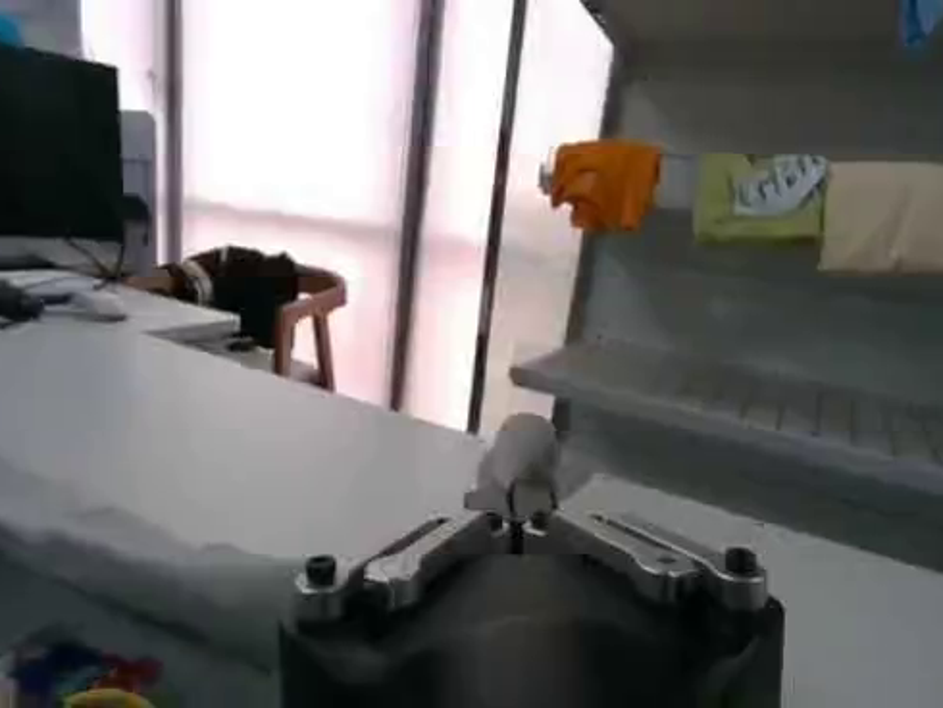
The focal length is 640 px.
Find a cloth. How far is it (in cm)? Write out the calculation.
Pixel: (903, 206)
Edges: (901, 272), (905, 164)
Span in pixels = √((905 − 901)² + (272 − 164)²) = 108 px
Real span ≈ 15.2 cm
Distance from the camera = focal length × real span ÷ span in pixels = 640 × 15.2 ÷ 108 = 90.1 cm
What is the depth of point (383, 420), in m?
0.686
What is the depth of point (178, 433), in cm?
59.1
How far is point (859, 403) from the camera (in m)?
1.192
